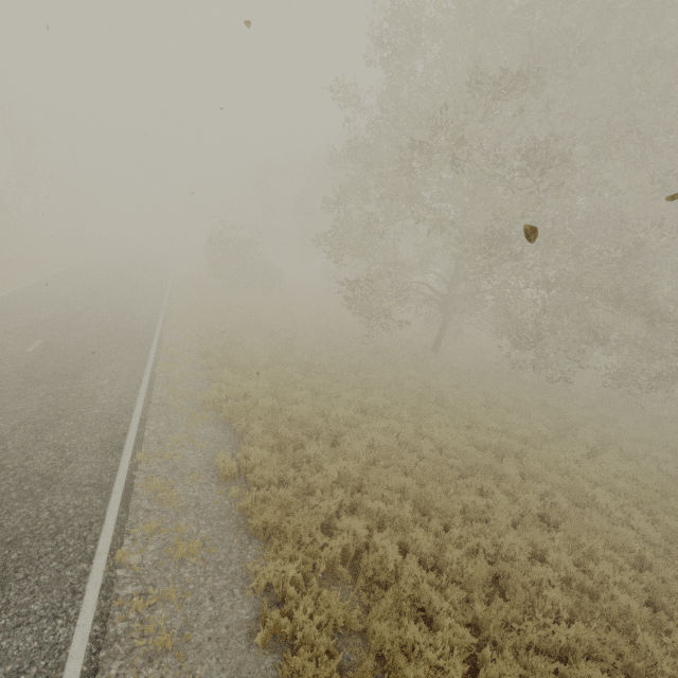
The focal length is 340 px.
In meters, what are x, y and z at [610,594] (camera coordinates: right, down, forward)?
(5.00, 4.71, 6.24)

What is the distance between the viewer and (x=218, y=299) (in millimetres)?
22531

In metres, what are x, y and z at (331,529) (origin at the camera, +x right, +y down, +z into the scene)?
(-0.16, 3.90, 6.96)

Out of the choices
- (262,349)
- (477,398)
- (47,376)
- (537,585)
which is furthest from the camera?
(262,349)

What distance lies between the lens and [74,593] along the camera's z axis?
187 inches

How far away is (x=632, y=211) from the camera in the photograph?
50.9 feet

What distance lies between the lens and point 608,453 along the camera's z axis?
38.6 feet

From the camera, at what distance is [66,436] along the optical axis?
305 inches

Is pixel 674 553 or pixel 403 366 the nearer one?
pixel 674 553

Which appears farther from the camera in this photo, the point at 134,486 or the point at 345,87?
the point at 345,87

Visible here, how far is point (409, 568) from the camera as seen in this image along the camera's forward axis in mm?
5840

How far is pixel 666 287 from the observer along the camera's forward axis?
15000mm

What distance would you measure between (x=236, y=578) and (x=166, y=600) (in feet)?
3.34

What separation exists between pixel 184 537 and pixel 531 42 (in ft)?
56.9

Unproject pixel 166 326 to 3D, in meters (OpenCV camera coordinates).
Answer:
(-8.52, -0.60, 16.78)

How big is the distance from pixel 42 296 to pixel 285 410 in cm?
1623

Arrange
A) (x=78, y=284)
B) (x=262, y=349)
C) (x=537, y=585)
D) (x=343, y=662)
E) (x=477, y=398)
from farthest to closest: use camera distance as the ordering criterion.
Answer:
1. (x=78, y=284)
2. (x=262, y=349)
3. (x=477, y=398)
4. (x=537, y=585)
5. (x=343, y=662)

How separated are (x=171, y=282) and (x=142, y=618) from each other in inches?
1063

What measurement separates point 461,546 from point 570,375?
17272 mm

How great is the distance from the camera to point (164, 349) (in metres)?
14.0

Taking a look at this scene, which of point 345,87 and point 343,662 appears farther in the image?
point 345,87

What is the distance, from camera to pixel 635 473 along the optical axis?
35.0ft
